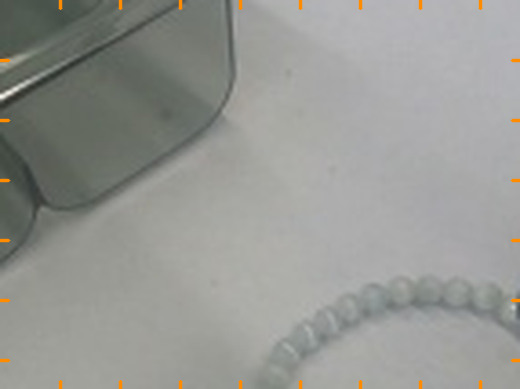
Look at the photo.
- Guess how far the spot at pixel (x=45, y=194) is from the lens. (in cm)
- 18.5 centimeters
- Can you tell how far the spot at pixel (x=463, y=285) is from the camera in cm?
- 17.7 centimeters
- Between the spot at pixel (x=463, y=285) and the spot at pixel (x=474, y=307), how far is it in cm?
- 0.5 centimeters
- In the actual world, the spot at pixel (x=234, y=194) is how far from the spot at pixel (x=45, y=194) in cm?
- 4.6 centimeters
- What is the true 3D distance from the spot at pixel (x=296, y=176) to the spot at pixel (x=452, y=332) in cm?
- 5.2 centimeters
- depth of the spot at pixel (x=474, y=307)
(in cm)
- 17.4 centimeters
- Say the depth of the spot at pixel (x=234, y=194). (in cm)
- 19.4 centimeters
